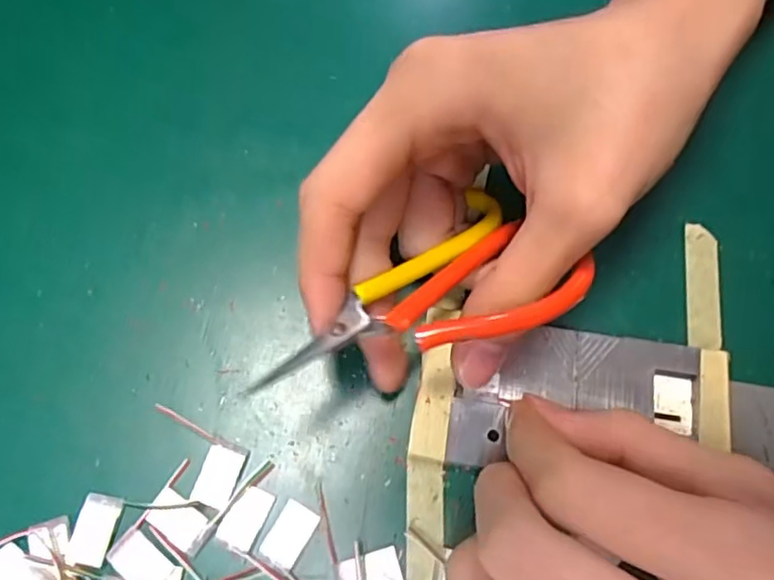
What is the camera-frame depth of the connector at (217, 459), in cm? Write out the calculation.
Opposite edges: (154, 404), (248, 455)
Actual size across the line of sight ~ 3.4 cm
Size in the image = sqrt((248 - 154)**2 + (455 - 404)**2) = 107 px
Focal length ~ 620 px
Distance = focal length * actual size / size in the image = 620 * 3.4 / 107 = 19.7 cm
